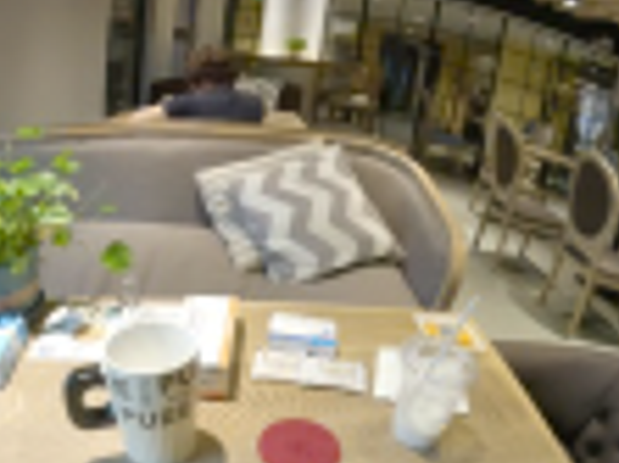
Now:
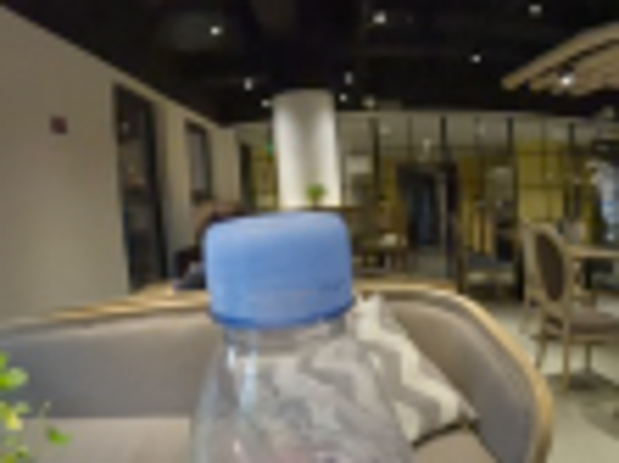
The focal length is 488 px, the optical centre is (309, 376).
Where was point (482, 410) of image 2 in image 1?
[409, 251]
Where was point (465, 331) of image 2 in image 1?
[407, 187]
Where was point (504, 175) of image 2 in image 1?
[487, 65]
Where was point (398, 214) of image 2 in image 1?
[373, 78]
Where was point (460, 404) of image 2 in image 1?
[391, 243]
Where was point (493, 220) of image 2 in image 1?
[466, 104]
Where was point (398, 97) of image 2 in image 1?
out of view
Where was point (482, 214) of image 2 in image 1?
[456, 96]
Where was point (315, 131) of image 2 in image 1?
out of view
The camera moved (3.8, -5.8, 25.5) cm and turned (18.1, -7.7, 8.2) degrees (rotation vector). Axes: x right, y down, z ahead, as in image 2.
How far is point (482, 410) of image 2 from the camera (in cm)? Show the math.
In image 1: (409, 251)
Lens distortion: too large to triangulate
Depth by eye: about 115.2 cm
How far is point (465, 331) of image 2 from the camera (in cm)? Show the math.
In image 1: (407, 187)
Lens distortion: too large to triangulate
Depth by eye: about 124.9 cm
